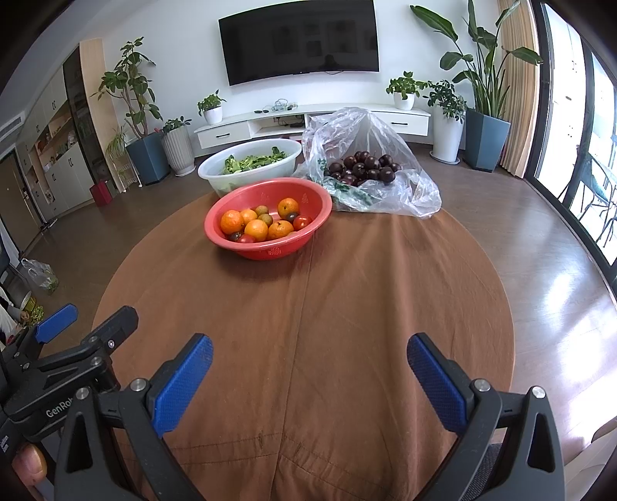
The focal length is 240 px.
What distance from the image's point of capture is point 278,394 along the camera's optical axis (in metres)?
0.207

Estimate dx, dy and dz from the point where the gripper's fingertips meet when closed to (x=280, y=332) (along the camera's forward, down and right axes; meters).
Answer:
(0.129, 0.037, -0.033)

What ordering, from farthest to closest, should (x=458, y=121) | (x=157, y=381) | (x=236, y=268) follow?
1. (x=458, y=121)
2. (x=236, y=268)
3. (x=157, y=381)

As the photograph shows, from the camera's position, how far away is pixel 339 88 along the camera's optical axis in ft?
5.516

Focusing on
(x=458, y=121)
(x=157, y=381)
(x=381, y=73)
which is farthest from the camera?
(x=381, y=73)

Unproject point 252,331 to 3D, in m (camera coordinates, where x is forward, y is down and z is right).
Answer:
(0.262, 0.075, -0.067)

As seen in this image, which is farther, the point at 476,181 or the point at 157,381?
the point at 476,181

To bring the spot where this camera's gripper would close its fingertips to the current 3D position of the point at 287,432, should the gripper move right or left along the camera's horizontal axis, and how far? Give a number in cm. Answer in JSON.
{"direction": "left", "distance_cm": 2.1}

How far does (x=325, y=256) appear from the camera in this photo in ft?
1.109

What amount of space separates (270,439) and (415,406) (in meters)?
0.136

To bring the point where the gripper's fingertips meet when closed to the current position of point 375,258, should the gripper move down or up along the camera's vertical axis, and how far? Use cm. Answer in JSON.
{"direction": "up", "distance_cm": 4.9}

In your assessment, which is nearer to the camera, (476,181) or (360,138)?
(360,138)

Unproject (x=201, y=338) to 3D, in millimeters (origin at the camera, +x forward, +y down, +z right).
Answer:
(98, 33, -50)

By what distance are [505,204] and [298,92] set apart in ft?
6.501

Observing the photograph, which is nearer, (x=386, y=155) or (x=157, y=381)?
(x=157, y=381)

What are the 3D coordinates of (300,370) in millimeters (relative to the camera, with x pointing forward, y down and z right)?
(225, 105, -9)

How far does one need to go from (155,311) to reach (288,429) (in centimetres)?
24.9

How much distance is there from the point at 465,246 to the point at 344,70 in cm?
205.2

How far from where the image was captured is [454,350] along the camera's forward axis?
0.707 feet

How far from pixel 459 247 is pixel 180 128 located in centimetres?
238.3

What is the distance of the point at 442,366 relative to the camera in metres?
0.075

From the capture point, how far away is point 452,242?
1.105 ft

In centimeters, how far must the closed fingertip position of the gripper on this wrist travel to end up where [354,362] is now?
12.2

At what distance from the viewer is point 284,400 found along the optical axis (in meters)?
0.202

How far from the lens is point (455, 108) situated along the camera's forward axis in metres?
1.308

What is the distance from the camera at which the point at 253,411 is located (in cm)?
19.4

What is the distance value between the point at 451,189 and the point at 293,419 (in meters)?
1.734
